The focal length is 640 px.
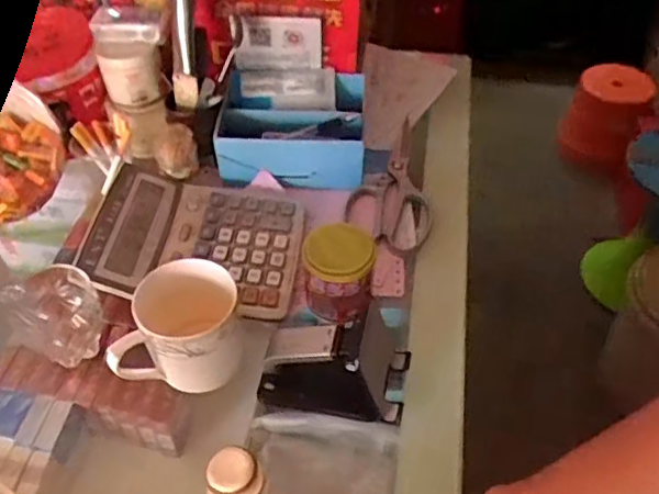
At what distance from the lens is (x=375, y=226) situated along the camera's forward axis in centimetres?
71.3

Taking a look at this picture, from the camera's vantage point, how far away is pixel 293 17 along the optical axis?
0.670 meters

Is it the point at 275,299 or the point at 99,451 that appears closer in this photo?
the point at 275,299

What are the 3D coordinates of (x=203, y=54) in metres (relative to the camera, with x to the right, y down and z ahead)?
(-0.128, -0.196, 0.654)

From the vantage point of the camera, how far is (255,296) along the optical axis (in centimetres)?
59.7

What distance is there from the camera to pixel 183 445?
0.730 metres

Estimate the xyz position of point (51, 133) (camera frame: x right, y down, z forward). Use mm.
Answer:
(-290, -118, 669)

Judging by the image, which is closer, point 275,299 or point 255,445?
point 275,299

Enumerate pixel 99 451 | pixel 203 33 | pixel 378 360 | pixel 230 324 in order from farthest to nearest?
pixel 99 451
pixel 203 33
pixel 378 360
pixel 230 324

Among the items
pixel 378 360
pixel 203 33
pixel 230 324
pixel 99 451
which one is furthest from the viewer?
pixel 99 451

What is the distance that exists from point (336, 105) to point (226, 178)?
15.5 cm

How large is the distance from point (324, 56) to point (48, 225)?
2.545 ft

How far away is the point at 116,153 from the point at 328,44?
0.254 m

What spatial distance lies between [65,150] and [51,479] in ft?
1.156

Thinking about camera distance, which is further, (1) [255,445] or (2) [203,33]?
(1) [255,445]

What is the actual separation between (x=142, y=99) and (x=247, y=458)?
0.407 m

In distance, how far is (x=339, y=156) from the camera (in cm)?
65.8

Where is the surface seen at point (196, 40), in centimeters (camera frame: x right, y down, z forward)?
(-13.5, -20.9, 65.0)

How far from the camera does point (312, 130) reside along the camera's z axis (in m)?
0.688

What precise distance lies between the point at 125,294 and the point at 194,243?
0.090 meters

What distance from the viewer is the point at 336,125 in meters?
0.686

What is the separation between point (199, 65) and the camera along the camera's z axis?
655 mm

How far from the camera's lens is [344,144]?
0.645 m
